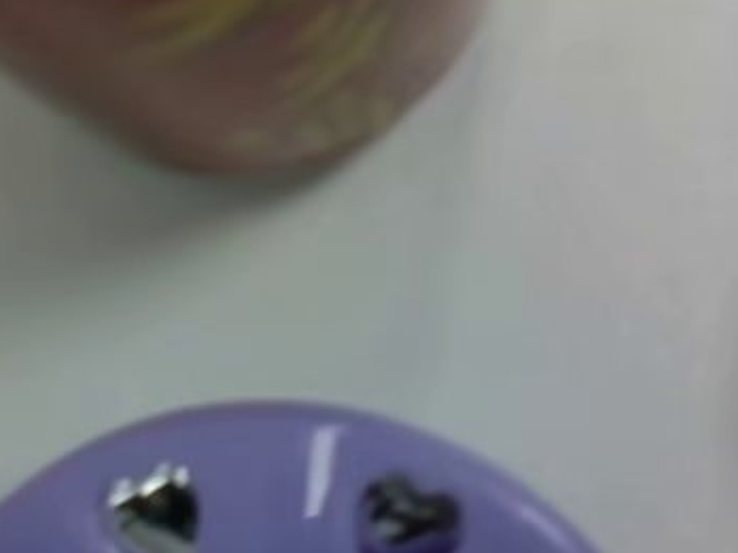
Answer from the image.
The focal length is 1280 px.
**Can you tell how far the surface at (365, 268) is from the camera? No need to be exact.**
15 cm

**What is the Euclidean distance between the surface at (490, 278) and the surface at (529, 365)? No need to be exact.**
1 cm

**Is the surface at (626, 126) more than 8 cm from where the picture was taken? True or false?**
true

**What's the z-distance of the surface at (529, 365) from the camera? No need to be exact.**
15 cm

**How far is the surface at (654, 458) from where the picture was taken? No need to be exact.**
15 cm

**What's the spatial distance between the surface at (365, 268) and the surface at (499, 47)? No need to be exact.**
3 cm

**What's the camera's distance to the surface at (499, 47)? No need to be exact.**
16 cm

